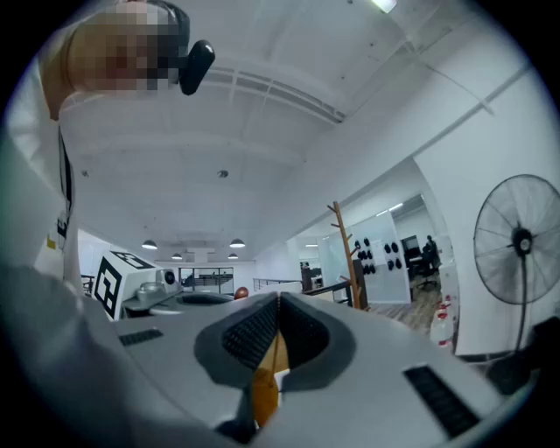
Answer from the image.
I want the one farther from the camera, the surface at (328, 256) or the surface at (341, 116). Answer in JSON. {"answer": "surface at (328, 256)"}
Which of these two is further from the camera: the surface at (341, 124), the surface at (264, 171)? Answer in JSON. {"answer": "surface at (264, 171)"}
Estimate the camera's range to the surface at (283, 122). Answer in m. No need to be exact. Answer in JSON. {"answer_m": 2.0}
how far between the surface at (269, 129) and the surface at (172, 133)
Answer in m. No need to be exact. Answer in JSON. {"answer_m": 1.8}
How far away from the viewer does the surface at (269, 129) sit? Answer in m. No need to be exact. Answer in JSON. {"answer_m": 2.1}
Give the depth of the surface at (172, 133) relative to the camera. Answer in m. No need to be exact. Answer in JSON. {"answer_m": 1.7}
